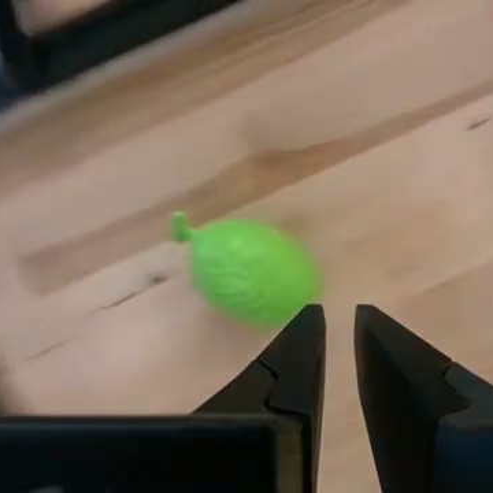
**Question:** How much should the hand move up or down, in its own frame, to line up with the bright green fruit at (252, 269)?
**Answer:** down by 3.9 centimeters

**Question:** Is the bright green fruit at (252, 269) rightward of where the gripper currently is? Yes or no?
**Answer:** no

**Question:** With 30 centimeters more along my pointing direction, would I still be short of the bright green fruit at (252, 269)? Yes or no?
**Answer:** no

